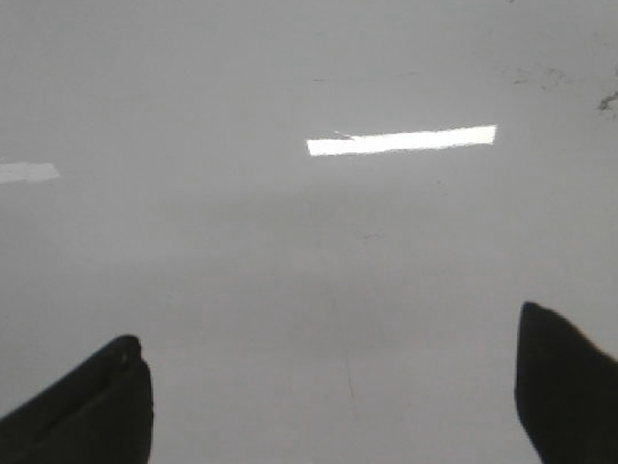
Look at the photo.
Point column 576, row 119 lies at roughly 33.4 centimeters from the camera.
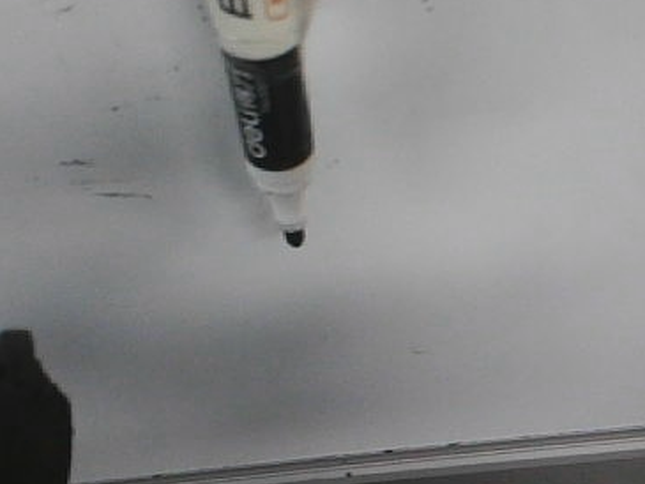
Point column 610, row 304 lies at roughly 24.7 centimeters from the camera.
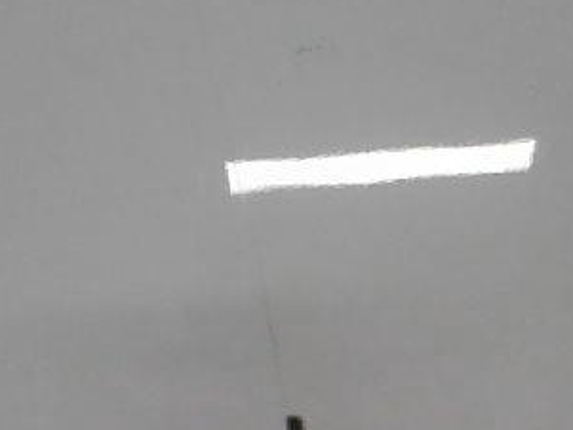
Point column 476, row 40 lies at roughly 31.6 centimeters from the camera.
